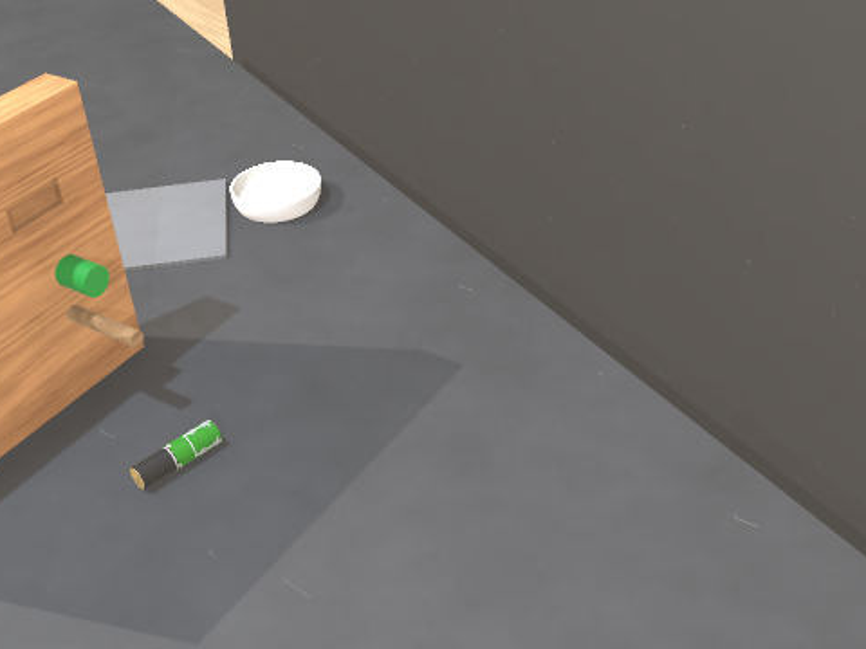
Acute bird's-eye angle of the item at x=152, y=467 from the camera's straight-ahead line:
47 deg
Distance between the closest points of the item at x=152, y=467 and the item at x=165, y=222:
7.0 in
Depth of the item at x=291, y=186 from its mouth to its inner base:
0.4 in
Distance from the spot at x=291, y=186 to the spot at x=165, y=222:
3.8 in
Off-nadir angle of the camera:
53 deg
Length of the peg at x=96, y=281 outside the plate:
0.9 in
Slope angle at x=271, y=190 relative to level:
0 deg
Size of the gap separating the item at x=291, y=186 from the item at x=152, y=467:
8.5 in
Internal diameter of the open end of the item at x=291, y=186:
2.4 in
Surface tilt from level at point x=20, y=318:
90 deg
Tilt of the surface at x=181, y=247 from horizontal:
0 deg
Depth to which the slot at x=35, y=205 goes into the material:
0.2 in
